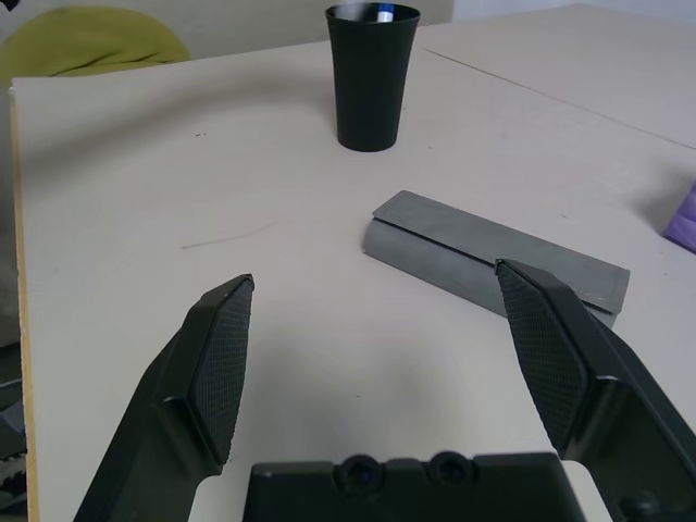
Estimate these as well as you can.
how about the spot at x=290, y=469, is it farther than 20cm from the camera
(yes/no)
=> no
how about the spot at x=499, y=193, is it farther than 21cm from the camera
(yes/no)
=> yes
how about the spot at x=176, y=197, is it farther than 20cm from the camera
(yes/no)
=> yes
